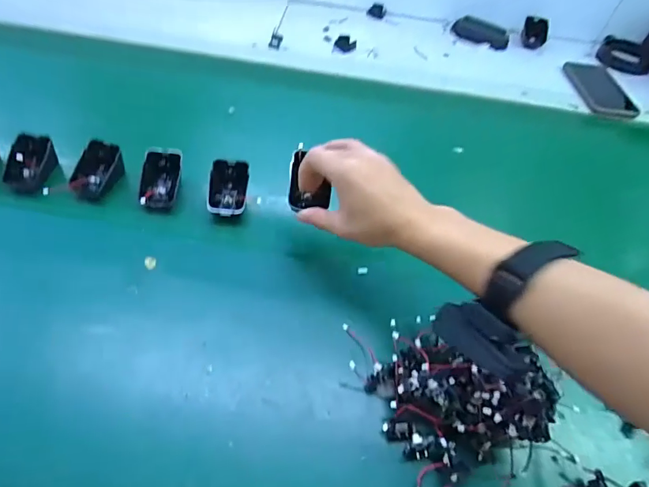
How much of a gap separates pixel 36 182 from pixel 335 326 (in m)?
0.391

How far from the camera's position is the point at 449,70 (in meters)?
0.837

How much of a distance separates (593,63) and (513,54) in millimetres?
160

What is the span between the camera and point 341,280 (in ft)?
1.565

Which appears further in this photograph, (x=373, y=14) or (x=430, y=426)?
(x=373, y=14)

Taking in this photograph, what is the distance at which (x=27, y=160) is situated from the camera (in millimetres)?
504

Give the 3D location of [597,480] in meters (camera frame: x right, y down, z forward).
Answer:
(0.215, 0.187, 0.369)

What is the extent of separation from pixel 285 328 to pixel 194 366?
0.093 m

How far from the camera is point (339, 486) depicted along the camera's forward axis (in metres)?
0.351

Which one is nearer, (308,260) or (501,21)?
(308,260)

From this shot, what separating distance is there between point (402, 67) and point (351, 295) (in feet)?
1.768

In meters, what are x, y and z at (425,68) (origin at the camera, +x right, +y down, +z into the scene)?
(0.184, -0.323, 0.833)

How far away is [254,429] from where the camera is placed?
36.8cm

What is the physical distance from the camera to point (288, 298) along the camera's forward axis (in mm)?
455

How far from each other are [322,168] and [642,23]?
98.1 centimetres

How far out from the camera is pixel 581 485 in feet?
1.214

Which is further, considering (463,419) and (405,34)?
(405,34)

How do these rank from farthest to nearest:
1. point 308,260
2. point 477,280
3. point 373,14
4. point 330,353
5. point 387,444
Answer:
point 373,14 → point 308,260 → point 330,353 → point 387,444 → point 477,280

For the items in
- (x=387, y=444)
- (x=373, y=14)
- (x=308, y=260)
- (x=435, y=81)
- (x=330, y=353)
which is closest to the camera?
(x=387, y=444)

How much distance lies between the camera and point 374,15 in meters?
0.941

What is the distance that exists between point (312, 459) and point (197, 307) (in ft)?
0.580

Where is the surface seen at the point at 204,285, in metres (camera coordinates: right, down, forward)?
(-0.125, 0.043, 0.447)

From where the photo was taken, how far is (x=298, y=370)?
403mm
